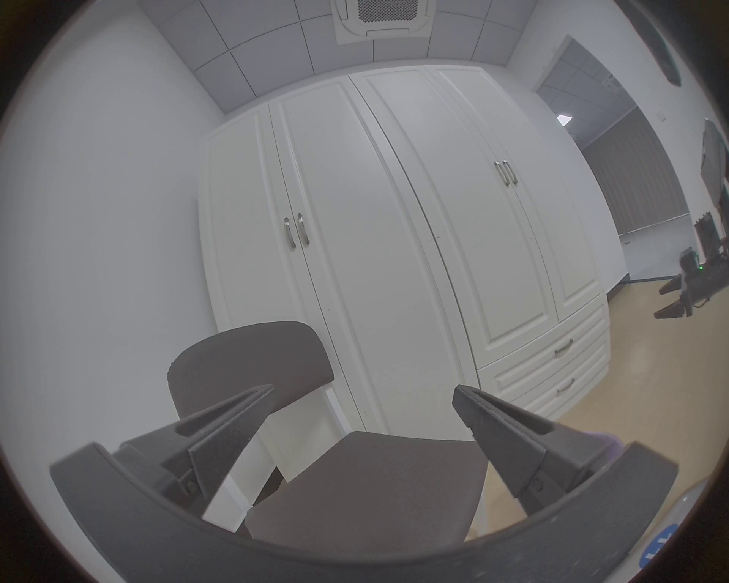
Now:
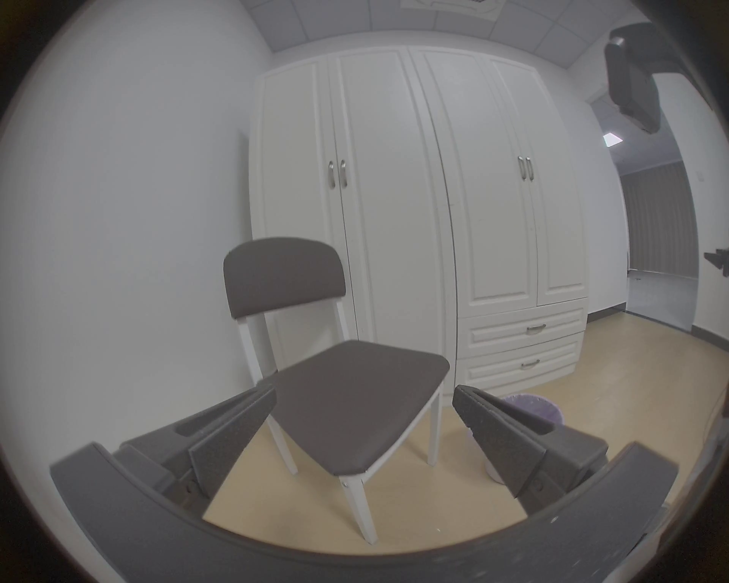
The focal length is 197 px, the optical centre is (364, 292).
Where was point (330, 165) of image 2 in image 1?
[286, 222]
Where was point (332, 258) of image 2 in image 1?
[307, 338]
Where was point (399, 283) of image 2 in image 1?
[397, 347]
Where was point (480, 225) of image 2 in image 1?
[476, 252]
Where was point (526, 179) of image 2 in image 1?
[510, 184]
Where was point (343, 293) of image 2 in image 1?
[331, 377]
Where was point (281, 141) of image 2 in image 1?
[230, 205]
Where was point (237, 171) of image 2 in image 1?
[196, 245]
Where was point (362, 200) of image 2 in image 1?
[330, 257]
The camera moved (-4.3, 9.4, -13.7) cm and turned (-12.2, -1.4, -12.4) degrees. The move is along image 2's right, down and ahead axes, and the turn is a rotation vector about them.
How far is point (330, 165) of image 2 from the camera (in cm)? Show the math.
Same point in image 1: (286, 222)
Lens distortion: too large to triangulate
Depth by eye ≈ 67.0 cm
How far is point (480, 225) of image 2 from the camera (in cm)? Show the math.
Same point in image 1: (476, 252)
Lens distortion: too large to triangulate
Depth by eye ≈ 66.8 cm
